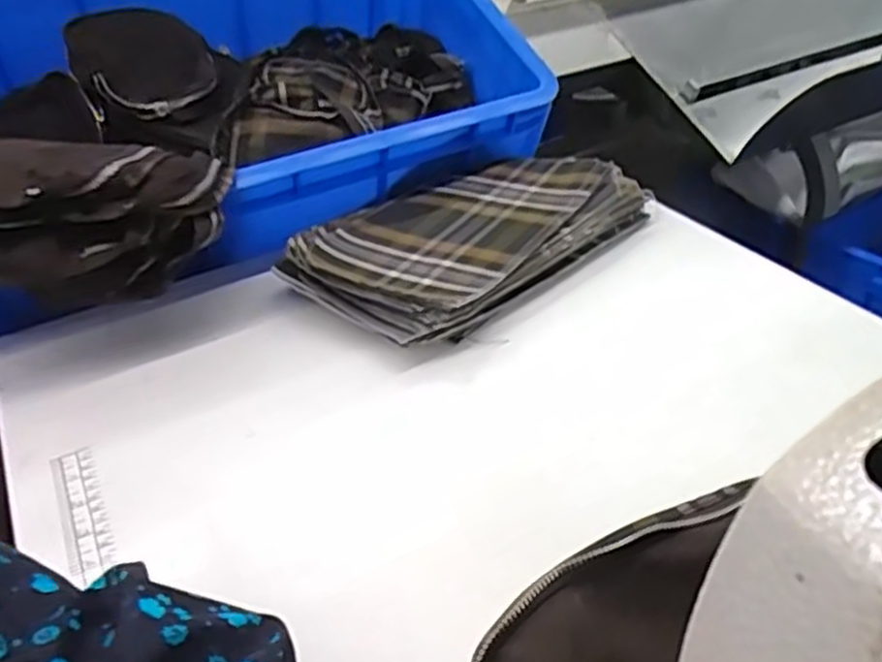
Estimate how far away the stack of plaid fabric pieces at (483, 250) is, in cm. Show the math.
Edge pixels: (301, 293), (638, 183)
True span ≈ 29.1 cm
Apparent span = √((638 − 301)² + (293 − 183)²) = 354 px
Focal length ≈ 740 px
Distance from the camera = focal length × true span / apparent span = 740 × 29.1 / 354 = 60.8 cm
